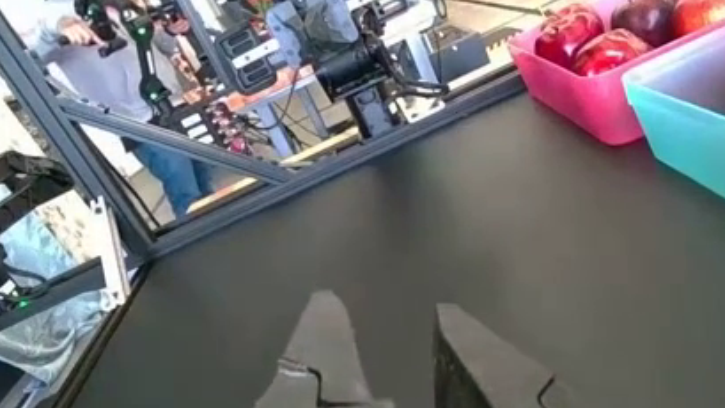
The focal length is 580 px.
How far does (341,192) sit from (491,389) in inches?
21.53

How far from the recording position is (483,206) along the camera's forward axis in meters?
0.453

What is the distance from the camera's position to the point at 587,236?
362 mm

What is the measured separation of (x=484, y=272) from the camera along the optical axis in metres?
0.378

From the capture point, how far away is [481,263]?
387mm

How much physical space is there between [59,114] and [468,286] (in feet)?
1.881

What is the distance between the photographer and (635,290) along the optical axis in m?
0.304

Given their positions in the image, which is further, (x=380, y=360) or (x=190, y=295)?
(x=190, y=295)

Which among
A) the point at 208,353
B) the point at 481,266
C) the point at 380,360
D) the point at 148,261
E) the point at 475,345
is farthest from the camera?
the point at 148,261

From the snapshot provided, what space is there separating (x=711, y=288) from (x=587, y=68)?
252mm

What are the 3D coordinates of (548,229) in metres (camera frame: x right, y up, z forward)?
(0.126, -0.018, 0.388)

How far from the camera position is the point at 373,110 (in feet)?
2.267

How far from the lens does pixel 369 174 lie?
62.5cm

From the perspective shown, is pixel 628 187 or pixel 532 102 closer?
pixel 628 187

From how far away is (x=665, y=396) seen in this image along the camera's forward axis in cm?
24.2

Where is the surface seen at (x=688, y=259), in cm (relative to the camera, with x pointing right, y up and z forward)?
(17.7, -3.0, 30.7)

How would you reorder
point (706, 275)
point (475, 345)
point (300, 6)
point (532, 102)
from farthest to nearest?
point (532, 102) → point (300, 6) → point (706, 275) → point (475, 345)

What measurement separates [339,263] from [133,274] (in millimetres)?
331

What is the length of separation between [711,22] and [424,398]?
0.367 metres

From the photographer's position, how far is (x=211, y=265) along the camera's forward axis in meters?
0.596

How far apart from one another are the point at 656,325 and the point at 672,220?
9.0 centimetres

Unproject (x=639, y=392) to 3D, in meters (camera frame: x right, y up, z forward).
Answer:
(0.124, -0.084, 0.249)

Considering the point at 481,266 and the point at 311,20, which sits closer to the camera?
the point at 481,266
